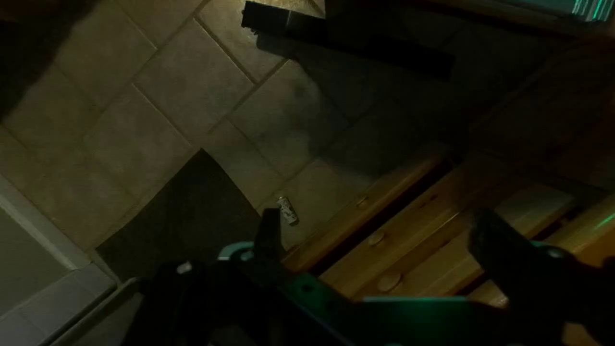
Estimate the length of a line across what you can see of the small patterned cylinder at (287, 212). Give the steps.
Physical span ≈ 11.5 cm
Edges: (280, 196), (294, 225)
Span in the image = √((294 − 280)² + (225 − 196)²) = 32 px
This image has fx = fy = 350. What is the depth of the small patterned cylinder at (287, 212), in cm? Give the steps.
Distance from the camera = focal length × physical span / span in the image = 350 × 11.5 / 32 = 125.8 cm
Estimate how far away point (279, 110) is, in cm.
118.0
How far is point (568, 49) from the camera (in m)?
0.942
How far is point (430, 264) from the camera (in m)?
0.537
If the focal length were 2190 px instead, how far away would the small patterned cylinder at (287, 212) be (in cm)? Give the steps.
Distance from the camera = focal length × physical span / span in the image = 2190 × 11.5 / 32 = 787.0 cm
